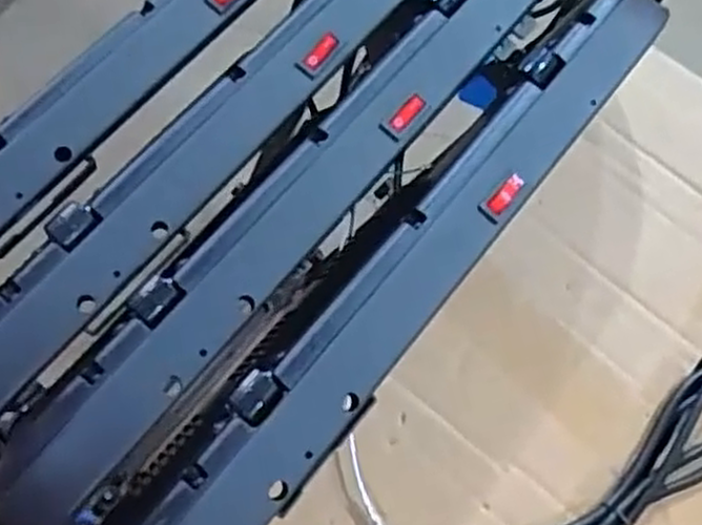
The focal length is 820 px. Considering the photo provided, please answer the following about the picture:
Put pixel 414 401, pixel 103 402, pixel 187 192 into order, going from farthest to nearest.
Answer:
1. pixel 414 401
2. pixel 187 192
3. pixel 103 402

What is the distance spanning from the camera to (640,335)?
55.1 cm

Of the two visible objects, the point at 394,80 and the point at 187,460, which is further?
the point at 394,80

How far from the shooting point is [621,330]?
551 millimetres

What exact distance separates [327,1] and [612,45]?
0.524ft

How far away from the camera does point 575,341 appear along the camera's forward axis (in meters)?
0.548

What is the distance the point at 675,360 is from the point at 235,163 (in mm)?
319

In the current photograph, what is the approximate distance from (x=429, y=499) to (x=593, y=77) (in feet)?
0.877

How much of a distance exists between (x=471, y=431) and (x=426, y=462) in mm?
38

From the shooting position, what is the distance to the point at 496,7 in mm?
451

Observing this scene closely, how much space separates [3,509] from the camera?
383 mm

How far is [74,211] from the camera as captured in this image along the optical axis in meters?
0.405

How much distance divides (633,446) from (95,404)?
338mm

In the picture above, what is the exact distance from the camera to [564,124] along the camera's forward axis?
17.20 inches

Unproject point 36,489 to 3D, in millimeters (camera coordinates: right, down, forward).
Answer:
(-143, 102, 374)

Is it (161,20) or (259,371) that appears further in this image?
(161,20)

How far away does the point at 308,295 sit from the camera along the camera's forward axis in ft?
1.321

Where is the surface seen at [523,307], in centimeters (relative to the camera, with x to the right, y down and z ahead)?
(11.4, 2.8, 55.1)

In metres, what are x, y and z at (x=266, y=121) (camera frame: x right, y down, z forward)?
(-0.045, -0.076, 0.431)

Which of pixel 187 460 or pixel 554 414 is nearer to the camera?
pixel 187 460

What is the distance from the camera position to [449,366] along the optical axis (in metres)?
0.542

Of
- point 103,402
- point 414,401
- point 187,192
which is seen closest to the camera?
point 103,402
